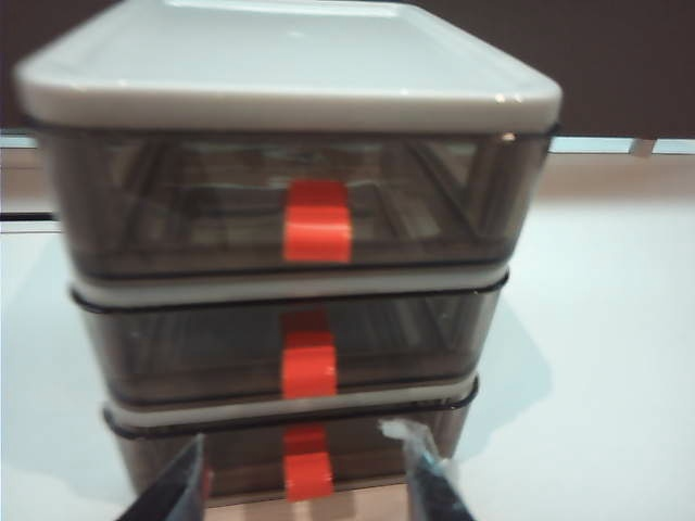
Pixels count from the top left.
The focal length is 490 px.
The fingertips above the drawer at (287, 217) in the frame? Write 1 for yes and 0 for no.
0.
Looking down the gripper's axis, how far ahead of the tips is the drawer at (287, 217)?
Roughly 4.6 cm.
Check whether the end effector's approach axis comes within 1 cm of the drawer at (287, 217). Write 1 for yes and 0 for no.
0
